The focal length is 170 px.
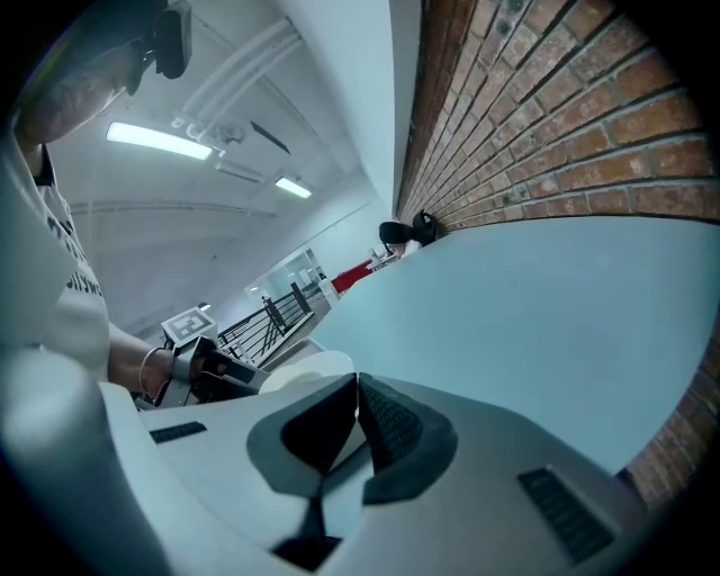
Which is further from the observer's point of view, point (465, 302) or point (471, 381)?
point (465, 302)

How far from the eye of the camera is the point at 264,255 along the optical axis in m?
4.89

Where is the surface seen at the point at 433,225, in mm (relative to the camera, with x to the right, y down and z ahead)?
(590, -531, 1236)

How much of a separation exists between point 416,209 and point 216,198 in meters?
3.66

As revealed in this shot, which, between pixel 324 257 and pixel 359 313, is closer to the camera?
pixel 359 313

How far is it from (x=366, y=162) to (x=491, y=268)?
3.13 m

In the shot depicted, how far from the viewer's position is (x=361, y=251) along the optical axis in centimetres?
448.7

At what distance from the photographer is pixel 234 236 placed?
417.4cm

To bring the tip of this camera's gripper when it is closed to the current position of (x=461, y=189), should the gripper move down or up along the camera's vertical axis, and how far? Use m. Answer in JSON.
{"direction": "up", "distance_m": 0.584}

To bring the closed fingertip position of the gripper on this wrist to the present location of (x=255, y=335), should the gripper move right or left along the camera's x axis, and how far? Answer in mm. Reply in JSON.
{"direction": "left", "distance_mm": 2543}

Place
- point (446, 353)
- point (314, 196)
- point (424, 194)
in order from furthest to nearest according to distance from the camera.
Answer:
point (314, 196), point (424, 194), point (446, 353)

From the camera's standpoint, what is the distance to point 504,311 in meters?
0.18

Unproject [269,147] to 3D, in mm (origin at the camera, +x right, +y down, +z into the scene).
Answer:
(-1227, -1982, 1759)

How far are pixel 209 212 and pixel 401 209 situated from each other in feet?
12.72

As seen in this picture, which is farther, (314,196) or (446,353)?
(314,196)

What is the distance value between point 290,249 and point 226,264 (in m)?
2.31

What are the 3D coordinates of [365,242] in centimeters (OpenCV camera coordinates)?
(15.6, -132.7, 440.2)

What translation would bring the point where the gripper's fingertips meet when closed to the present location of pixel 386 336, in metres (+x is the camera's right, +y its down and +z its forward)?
(0.055, 0.025, 0.185)

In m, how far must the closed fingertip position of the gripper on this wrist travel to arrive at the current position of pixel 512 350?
0.15

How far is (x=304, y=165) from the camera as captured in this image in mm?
2892

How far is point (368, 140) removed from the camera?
1.40 meters

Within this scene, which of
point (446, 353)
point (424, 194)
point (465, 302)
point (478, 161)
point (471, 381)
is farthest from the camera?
point (424, 194)

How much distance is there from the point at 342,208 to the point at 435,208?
139.09 inches

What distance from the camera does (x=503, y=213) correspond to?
0.51 meters

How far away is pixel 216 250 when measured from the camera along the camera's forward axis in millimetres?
4144

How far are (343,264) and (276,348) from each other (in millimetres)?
2736

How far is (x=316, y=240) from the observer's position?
459.4 cm
